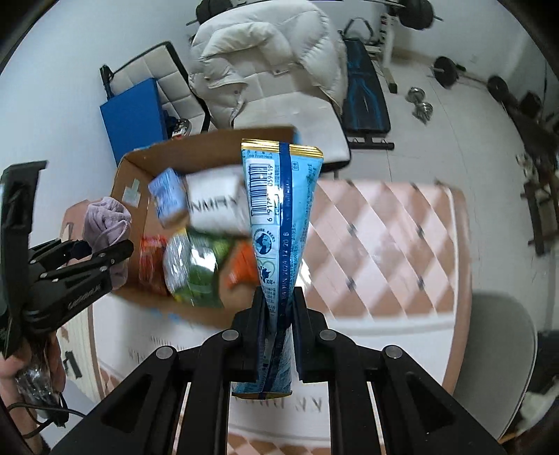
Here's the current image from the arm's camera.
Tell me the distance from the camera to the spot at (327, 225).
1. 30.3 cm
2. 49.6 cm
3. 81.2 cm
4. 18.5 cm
1. 30.3 cm
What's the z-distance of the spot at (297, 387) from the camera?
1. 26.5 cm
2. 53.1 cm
1. 26.5 cm
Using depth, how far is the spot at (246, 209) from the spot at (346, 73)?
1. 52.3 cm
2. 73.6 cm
2. 73.6 cm
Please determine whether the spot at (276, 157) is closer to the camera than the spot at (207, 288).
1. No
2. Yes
2. Yes
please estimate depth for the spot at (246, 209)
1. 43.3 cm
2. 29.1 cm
2. 29.1 cm
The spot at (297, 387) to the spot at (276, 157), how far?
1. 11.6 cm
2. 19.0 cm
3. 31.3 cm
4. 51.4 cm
3. 31.3 cm
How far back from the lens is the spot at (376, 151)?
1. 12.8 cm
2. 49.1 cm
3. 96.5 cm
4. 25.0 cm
3. 96.5 cm
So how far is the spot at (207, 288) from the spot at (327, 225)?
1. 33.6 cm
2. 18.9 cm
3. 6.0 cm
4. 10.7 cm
2. 18.9 cm
